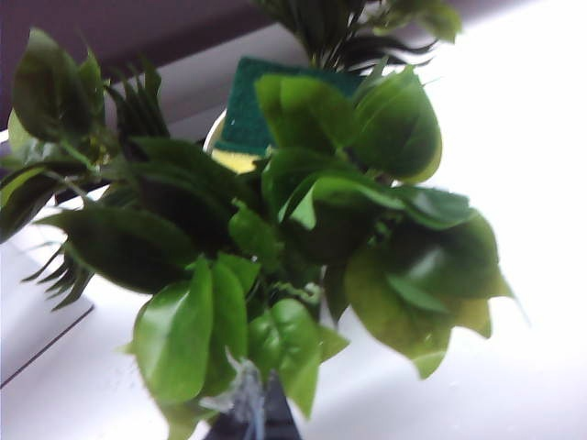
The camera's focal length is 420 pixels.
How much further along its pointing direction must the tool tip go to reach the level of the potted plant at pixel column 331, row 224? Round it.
10 centimeters or so.

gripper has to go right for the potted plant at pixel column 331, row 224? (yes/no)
yes

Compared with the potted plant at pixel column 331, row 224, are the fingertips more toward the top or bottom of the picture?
The fingertips are closer to the bottom edge than the potted plant at pixel column 331, row 224.

